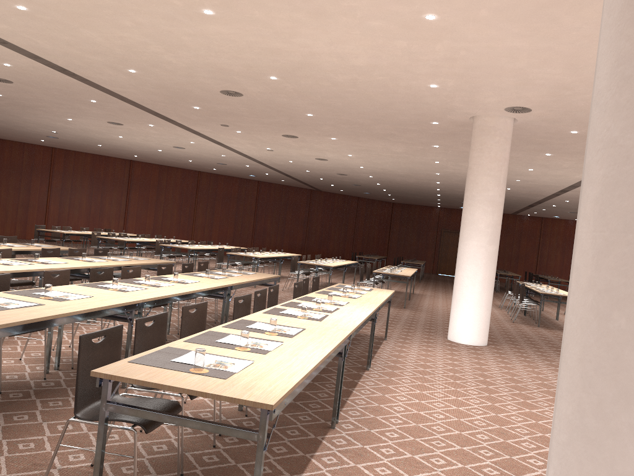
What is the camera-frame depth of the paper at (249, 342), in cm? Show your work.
Opposite edges: (221, 338), (278, 346)
Physical size parallel to the image plane ≈ 39.5 cm
Size in pixels = √((278 − 221)² + (346 − 338)²) = 58 px
Focal length ≈ 550 px
Distance from the camera = focal length × physical size / size in pixels = 550 × 39.5 / 58 = 374.6 cm
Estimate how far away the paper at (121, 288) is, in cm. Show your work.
Opposite edges: (97, 285), (145, 289)
Physical size parallel to the image plane ≈ 51.0 cm
Size in pixels = √((145 − 97)² + (289 − 285)²) = 48 px
Distance from the camera = focal length × physical size / size in pixels = 550 × 51.0 / 48 = 584.4 cm
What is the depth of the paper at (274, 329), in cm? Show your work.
Opposite edges: (250, 324), (299, 332)
Physical size parallel to the image plane ≈ 40.4 cm
Size in pixels = √((299 − 250)² + (332 − 324)²) = 50 px
Distance from the camera = focal length × physical size / size in pixels = 550 × 40.4 / 50 = 444.4 cm
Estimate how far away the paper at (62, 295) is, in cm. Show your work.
Opposite edges: (33, 293), (91, 296)
Physical size parallel to the image plane ≈ 51.7 cm
Size in pixels = √((91 − 33)² + (296 − 293)²) = 58 px
Distance from the camera = focal length × physical size / size in pixels = 550 × 51.7 / 58 = 490.3 cm
